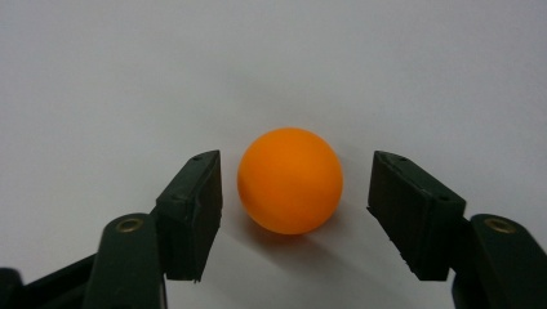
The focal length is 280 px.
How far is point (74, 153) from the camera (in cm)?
12.9
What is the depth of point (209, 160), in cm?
8.6
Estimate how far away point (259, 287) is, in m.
0.11
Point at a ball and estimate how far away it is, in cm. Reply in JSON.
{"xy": [289, 180], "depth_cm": 9.9}
